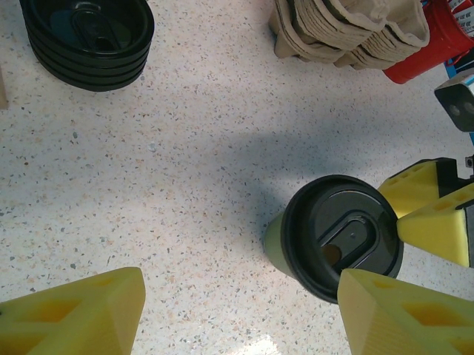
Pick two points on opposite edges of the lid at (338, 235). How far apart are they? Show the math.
Actual size: about 8.8 cm
Endpoints: (286, 259), (393, 211)
Size in the image = sqrt((393 - 286)^2 + (259 - 211)^2) = 117 px
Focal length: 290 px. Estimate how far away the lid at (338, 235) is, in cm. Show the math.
Depth = focal length * actual size / size in the image = 290 * 8.8 / 117 = 21.8 cm
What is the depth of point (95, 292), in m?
0.072
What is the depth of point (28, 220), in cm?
21.0
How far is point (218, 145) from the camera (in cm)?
30.1
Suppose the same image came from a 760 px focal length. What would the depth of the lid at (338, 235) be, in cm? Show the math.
Depth = focal length * actual size / size in the image = 760 * 8.8 / 117 = 57.2 cm
